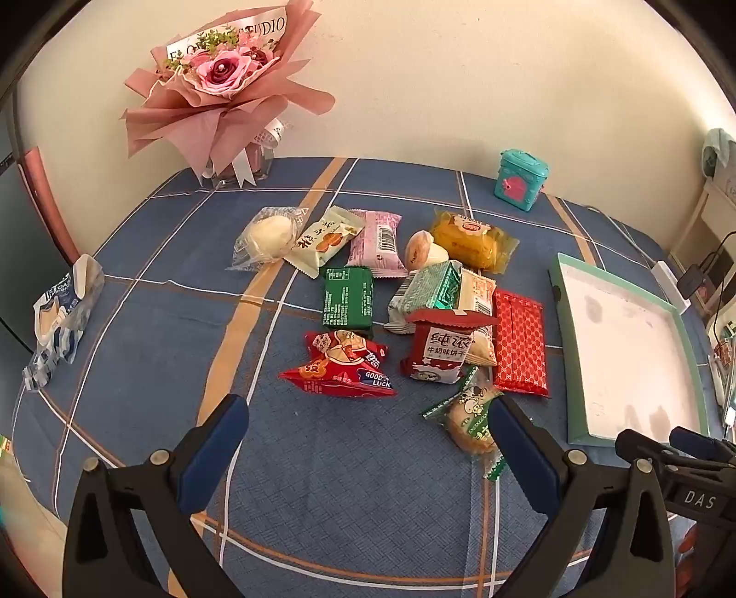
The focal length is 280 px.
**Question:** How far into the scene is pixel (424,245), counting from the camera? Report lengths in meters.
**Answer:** 0.276 meters.

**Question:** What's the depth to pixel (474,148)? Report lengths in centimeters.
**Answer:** 44.2 centimeters.

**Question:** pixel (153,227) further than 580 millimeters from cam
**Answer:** No.

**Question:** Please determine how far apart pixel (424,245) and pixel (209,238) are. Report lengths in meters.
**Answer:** 0.285 meters.

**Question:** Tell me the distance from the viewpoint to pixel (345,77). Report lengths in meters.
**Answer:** 0.370 meters.

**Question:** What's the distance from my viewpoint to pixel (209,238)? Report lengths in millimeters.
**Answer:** 337 millimeters.

